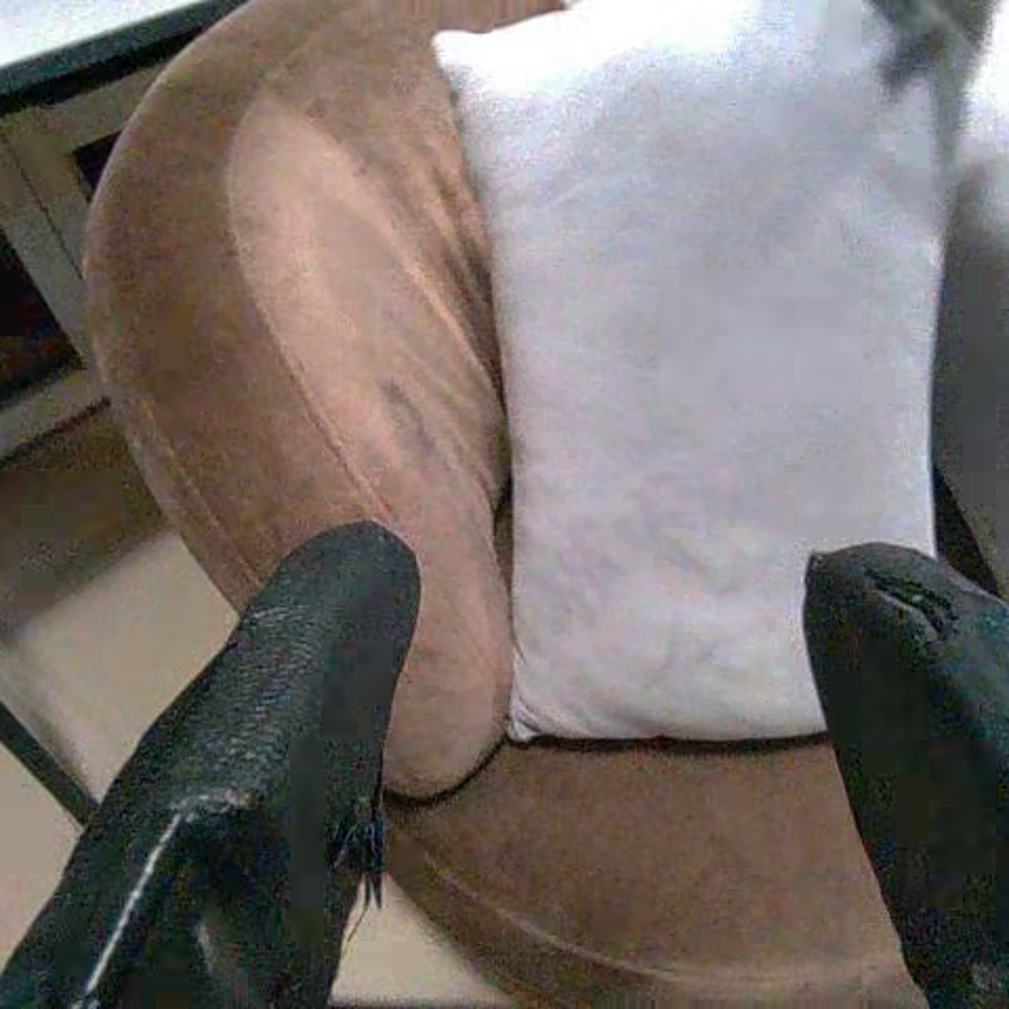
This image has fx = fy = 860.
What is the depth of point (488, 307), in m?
0.638
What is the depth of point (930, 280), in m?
0.452
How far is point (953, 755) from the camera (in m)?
0.070
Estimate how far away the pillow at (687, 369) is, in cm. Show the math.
True span ≈ 22.6 cm
Endpoints: (505, 369), (928, 369)
Apparent span = 928 − 505 = 423 px
Distance = focal length × true span ÷ apparent span = 860 × 22.6 ÷ 423 = 45.9 cm
